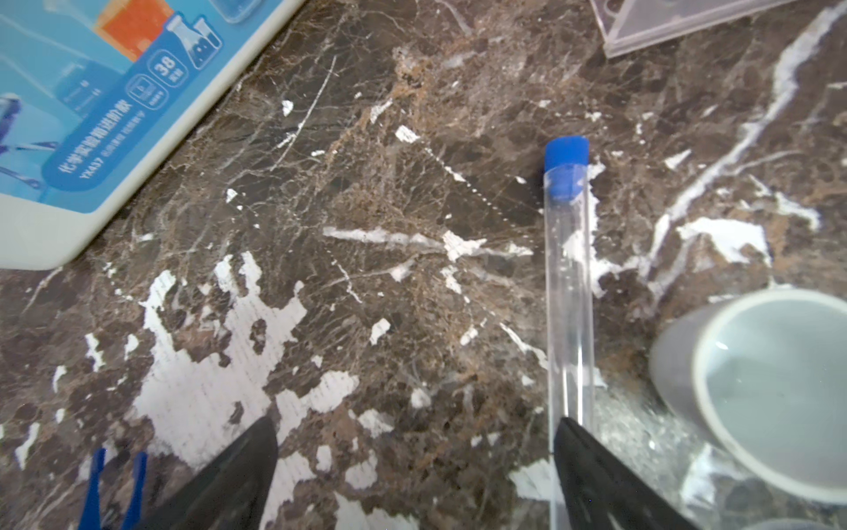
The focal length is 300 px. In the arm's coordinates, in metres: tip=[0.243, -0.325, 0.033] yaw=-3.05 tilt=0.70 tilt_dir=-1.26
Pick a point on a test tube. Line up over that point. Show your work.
Test tube: at (569, 319)
Going straight down, the gripper lands at: (421, 414)
Offset right in the picture: about 0.058 m
Offset up in the picture: about 0.035 m
Picture right, in the arm's axes = (cos(yaw), sin(yaw)) = (cos(-3.05), sin(-3.05)) = (-0.996, -0.091)
Picture up, in the arm's axes = (-sin(yaw), cos(yaw)) = (0.091, -0.996)
Move = offset right * picture right + offset up * picture up = 0.058 * (-0.996, -0.091) + 0.035 * (0.091, -0.996) = (-0.055, -0.040) m
New position = tip + move = (0.243, -0.325) + (-0.055, -0.040) = (0.188, -0.365) m
Distance to move = sqrt((-0.055)^2 + (-0.040)^2) = 0.068 m
Lined up before moving (within 0.02 m)? 0.068 >= 0.02, so no
